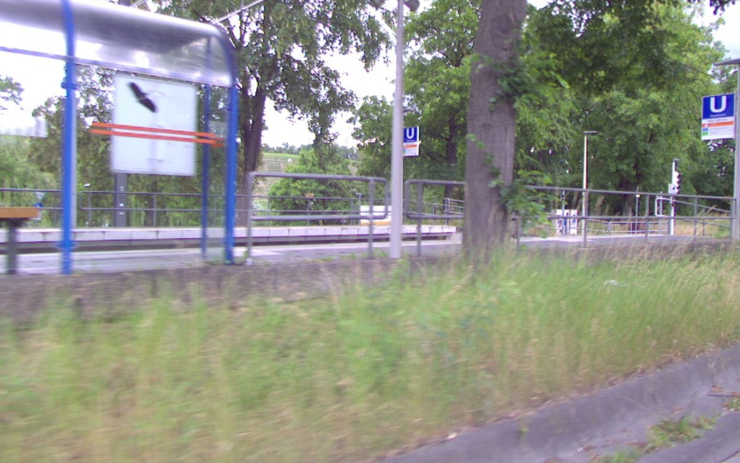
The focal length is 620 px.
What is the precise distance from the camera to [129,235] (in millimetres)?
13938

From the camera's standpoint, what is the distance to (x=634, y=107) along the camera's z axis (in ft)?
109

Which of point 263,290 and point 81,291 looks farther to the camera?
point 263,290

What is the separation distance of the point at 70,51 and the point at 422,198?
13.6 ft

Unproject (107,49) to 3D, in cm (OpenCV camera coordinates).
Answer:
(-227, -151, 525)

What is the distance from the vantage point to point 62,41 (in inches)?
195

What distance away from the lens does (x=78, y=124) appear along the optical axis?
5098mm

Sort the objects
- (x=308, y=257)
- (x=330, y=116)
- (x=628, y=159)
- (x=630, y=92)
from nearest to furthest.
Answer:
(x=308, y=257)
(x=330, y=116)
(x=628, y=159)
(x=630, y=92)

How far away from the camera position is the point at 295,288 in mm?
6010

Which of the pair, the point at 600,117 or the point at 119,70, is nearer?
the point at 119,70

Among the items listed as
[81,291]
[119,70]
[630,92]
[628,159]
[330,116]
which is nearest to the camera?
[81,291]

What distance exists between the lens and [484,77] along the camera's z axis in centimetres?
658

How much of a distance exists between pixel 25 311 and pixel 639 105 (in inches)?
1340

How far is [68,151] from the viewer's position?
506cm

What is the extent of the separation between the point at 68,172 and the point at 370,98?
2108 centimetres

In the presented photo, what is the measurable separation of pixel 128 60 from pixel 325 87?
20635 millimetres

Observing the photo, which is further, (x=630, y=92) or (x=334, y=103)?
(x=630, y=92)

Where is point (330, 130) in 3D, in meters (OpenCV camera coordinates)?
(-1.55, -3.85, 24.22)

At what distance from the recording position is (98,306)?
4.92 metres

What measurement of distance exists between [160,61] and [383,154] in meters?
21.2

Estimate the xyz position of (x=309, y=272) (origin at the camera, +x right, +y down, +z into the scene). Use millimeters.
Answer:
(-611, 401, 6243)

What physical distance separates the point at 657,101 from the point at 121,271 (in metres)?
32.8

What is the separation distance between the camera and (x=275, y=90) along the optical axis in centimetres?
2024
